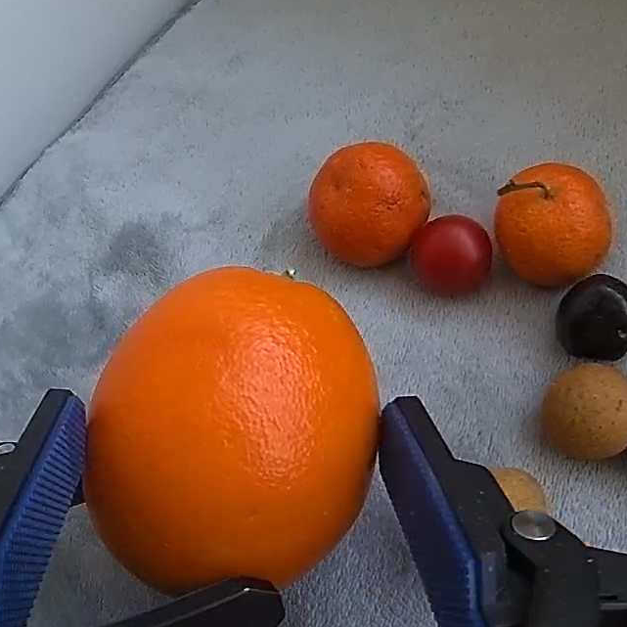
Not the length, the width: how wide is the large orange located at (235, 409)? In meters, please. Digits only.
0.057
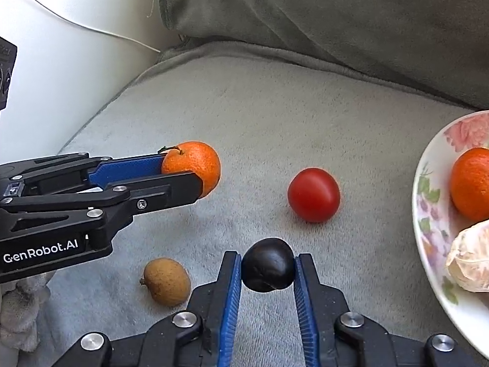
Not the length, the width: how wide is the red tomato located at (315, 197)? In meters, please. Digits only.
0.032
